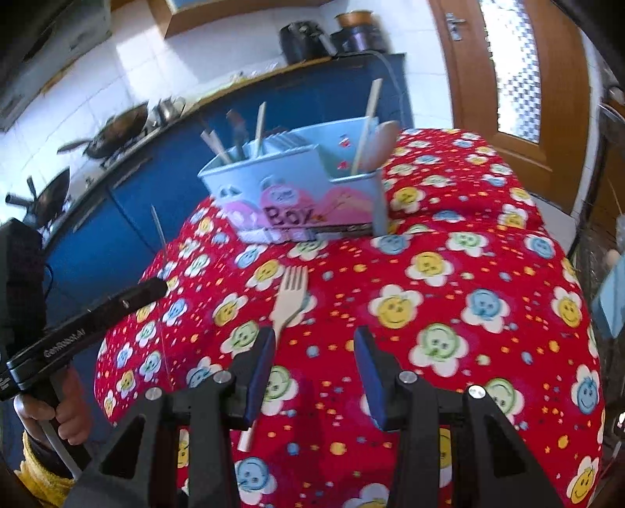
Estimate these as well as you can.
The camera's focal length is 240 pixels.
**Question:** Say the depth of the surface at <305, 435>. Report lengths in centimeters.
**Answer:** About 13 centimeters from the camera.

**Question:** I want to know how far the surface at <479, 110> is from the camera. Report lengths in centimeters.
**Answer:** It's about 87 centimeters away.

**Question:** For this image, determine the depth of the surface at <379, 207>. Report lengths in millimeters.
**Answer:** Looks like 218 millimeters.

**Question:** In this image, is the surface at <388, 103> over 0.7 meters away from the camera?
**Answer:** yes

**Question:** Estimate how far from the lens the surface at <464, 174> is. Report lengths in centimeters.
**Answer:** About 26 centimeters.

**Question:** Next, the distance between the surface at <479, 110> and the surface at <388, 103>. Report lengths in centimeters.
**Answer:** Around 55 centimeters.

